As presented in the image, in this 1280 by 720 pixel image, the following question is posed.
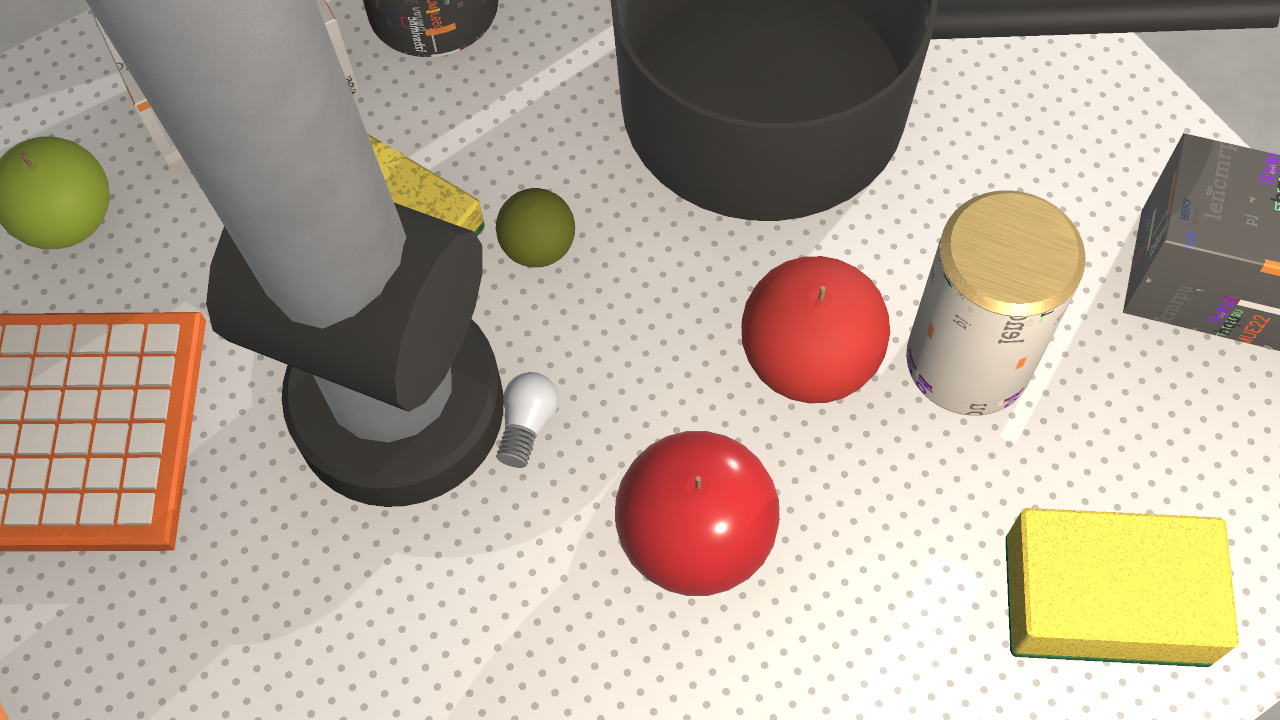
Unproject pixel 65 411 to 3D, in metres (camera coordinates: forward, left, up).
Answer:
(0.784, 0.296, -0.027)

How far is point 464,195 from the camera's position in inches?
32.31

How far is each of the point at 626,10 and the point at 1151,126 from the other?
0.305 meters

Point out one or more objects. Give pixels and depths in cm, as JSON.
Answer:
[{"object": "bulb", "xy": [525, 416], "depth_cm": 76.9}, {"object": "ball", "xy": [535, 227], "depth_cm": 79.8}]

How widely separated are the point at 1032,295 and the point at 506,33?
0.374 m

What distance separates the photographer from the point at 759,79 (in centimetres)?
87.8

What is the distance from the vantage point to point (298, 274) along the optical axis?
0.589 metres

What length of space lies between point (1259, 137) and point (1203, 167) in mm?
1315

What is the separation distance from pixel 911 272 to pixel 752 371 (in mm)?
106

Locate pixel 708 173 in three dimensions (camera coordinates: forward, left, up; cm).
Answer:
(81.0, -3.7, 9.9)

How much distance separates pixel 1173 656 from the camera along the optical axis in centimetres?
71.7

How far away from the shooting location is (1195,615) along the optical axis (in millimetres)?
701

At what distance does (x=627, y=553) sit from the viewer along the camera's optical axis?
0.722m

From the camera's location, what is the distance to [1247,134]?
1958 millimetres

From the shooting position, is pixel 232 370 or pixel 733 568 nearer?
pixel 733 568

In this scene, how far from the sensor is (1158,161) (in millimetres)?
854

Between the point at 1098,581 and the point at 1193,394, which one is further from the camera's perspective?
the point at 1193,394

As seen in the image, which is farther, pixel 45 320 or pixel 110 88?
pixel 110 88
